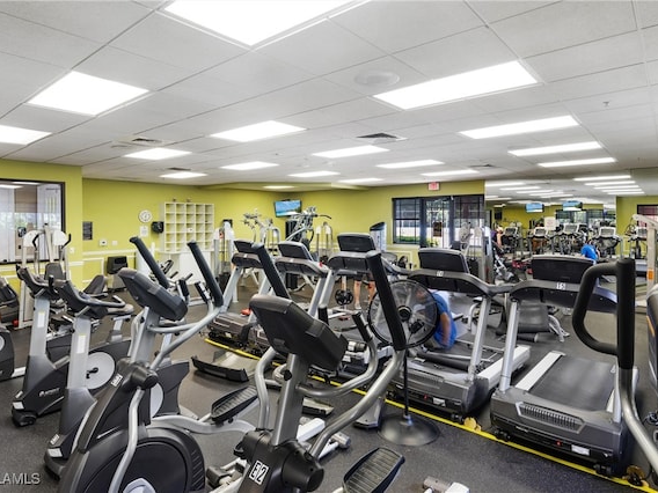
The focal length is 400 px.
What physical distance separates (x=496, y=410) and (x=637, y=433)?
6.97 feet

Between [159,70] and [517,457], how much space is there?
3.60 metres

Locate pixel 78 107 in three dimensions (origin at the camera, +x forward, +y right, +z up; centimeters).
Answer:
(370, -231, 129)

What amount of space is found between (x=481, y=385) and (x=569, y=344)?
2.55m

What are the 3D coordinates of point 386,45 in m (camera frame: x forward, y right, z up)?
(2.51, 0.36, 1.26)

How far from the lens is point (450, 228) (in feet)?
32.8

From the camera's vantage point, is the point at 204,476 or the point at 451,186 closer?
the point at 204,476

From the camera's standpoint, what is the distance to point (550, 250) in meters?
11.1

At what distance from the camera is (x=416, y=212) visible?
10721 millimetres

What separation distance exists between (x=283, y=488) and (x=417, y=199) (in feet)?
32.6

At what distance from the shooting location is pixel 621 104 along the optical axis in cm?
366

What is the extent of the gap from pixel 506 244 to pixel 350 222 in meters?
4.35

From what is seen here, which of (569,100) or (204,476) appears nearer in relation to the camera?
(204,476)

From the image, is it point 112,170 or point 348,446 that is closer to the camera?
point 348,446

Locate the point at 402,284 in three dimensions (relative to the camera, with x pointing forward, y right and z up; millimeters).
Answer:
(2661, 490, -250)

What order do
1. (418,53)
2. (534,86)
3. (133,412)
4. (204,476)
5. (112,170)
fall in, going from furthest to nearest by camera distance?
1. (112,170)
2. (534,86)
3. (418,53)
4. (204,476)
5. (133,412)

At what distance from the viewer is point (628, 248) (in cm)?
1197

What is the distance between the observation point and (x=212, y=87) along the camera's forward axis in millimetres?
3230

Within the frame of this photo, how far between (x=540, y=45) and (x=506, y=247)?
8807mm

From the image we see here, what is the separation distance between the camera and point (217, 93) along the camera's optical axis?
337 centimetres

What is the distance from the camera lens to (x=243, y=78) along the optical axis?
3.04m

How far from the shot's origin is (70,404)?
2608 millimetres

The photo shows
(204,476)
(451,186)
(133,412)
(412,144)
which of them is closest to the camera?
(133,412)
